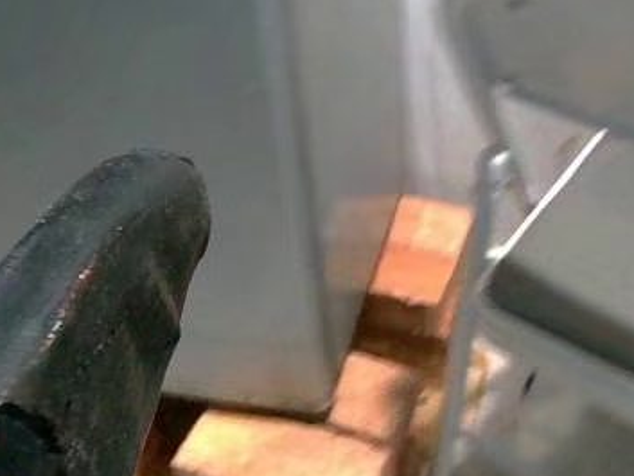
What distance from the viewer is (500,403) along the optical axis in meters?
1.069

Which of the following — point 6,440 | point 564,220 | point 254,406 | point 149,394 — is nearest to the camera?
point 6,440

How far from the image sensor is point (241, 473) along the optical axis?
31.94 inches

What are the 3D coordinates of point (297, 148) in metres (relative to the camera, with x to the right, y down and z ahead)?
(-0.017, -0.074, 0.594)

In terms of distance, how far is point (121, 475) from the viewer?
79mm

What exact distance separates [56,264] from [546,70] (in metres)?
0.416

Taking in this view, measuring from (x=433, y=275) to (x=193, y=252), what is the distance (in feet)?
2.863

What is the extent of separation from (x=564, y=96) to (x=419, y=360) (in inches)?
22.40

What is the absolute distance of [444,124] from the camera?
1.001 metres

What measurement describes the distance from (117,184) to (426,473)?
35.38 inches

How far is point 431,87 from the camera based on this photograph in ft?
3.178

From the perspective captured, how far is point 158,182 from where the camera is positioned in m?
0.087

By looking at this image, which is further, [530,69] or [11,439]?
[530,69]

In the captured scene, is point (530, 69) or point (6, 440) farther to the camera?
point (530, 69)

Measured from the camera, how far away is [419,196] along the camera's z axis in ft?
3.598

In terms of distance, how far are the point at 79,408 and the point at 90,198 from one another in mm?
23

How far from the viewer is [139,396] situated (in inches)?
3.15

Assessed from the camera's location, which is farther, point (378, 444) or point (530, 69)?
point (378, 444)

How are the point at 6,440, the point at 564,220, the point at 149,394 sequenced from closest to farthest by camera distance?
1. the point at 6,440
2. the point at 149,394
3. the point at 564,220

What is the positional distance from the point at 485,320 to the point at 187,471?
396 millimetres

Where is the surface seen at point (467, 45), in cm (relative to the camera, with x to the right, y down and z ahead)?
(9.9, -12.6, 45.9)

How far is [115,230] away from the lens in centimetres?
7.5

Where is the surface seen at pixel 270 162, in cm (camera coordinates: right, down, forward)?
(-3.8, -6.2, 59.0)
